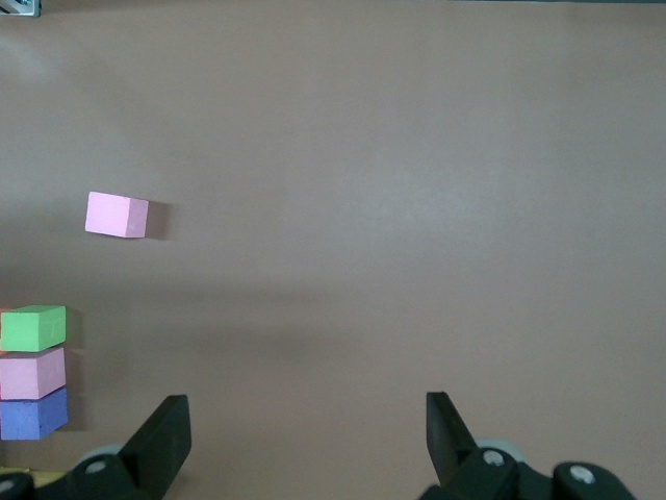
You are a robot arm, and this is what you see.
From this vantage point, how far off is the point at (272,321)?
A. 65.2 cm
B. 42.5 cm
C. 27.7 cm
A
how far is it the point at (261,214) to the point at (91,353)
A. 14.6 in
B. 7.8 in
A
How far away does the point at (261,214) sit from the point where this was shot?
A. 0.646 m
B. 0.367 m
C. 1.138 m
A
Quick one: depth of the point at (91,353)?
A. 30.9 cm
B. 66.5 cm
B
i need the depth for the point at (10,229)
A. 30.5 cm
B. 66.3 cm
B
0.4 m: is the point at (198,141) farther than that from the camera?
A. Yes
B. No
A
